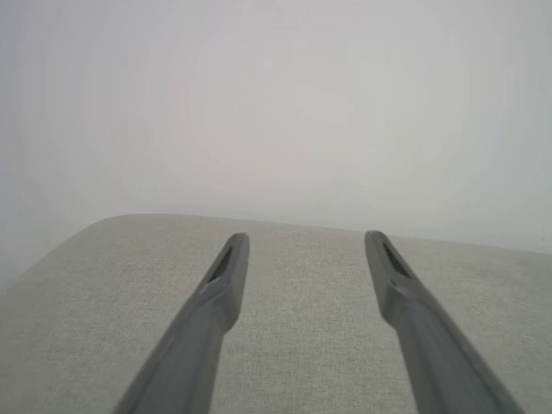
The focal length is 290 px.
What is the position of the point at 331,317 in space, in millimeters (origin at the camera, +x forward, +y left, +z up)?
(286, -54, -109)

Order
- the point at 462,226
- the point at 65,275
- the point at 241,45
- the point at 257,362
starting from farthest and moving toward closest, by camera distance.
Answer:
1. the point at 462,226
2. the point at 241,45
3. the point at 65,275
4. the point at 257,362

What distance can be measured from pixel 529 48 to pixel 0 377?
31.20 inches

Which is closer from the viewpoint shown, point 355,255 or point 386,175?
point 355,255

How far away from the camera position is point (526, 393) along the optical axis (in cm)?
21.6

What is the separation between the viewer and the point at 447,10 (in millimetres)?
411

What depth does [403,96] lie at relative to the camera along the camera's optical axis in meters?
0.493

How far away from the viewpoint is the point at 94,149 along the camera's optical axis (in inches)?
23.51

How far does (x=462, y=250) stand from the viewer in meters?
0.422

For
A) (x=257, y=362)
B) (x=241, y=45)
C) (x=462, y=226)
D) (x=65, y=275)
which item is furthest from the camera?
(x=462, y=226)

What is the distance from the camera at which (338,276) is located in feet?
1.123

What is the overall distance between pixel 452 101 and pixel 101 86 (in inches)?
24.79

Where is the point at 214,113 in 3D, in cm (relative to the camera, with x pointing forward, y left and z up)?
(54.5, 11.3, 17.3)

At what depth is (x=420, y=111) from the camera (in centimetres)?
50.6

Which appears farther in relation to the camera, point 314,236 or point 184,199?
point 184,199

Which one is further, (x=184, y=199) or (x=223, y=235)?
(x=184, y=199)

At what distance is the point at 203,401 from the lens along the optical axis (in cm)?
6.5

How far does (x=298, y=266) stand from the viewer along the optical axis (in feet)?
1.183

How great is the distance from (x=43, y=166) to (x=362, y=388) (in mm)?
697

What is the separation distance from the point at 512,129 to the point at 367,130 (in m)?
0.290

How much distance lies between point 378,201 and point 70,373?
54.6 cm

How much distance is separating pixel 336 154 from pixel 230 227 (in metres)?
0.260

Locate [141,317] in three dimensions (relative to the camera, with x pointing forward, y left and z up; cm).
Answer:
(28.8, 12.5, -10.3)
